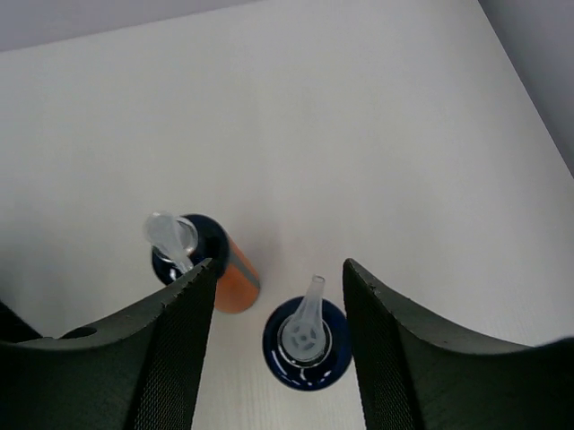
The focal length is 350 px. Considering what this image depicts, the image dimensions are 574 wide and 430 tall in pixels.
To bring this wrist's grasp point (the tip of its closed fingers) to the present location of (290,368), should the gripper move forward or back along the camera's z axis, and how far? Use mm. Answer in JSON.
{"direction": "forward", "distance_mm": 42}

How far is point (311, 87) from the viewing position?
0.451 meters

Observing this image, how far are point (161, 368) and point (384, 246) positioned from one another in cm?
30.7

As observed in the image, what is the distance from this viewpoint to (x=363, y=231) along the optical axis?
1.213 ft

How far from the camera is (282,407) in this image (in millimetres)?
314

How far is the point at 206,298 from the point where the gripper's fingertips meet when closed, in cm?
3.4

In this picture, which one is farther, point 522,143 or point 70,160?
point 70,160

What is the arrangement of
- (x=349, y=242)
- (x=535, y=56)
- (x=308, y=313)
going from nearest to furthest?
1. (x=308, y=313)
2. (x=349, y=242)
3. (x=535, y=56)

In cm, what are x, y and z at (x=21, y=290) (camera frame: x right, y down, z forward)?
(-29.2, 8.0, 38.2)

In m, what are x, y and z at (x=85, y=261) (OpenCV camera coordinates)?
(-0.225, 0.048, 0.389)

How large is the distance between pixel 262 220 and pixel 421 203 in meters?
0.172

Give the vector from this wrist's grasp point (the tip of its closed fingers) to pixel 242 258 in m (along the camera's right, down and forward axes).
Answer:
(-0.033, 0.013, 0.143)

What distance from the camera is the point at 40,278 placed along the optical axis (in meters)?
0.386

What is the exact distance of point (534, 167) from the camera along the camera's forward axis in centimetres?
37.9

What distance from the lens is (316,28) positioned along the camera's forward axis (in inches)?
19.30

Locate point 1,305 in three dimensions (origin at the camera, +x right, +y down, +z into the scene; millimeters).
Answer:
(-308, 94, 374)

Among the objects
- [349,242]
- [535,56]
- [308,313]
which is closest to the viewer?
[308,313]

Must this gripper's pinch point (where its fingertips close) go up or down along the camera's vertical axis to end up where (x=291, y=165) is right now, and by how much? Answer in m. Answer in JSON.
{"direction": "up", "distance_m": 0.081}

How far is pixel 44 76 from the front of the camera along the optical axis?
50.8 cm

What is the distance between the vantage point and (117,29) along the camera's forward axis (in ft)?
1.734

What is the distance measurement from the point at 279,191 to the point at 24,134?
36.3 cm

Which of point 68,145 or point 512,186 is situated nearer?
point 512,186

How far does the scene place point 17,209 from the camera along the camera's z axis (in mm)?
424

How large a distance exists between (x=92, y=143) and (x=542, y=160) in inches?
21.15

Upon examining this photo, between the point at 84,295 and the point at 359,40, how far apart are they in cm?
46.3

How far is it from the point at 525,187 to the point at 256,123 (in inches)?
12.28

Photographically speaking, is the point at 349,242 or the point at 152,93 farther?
the point at 152,93
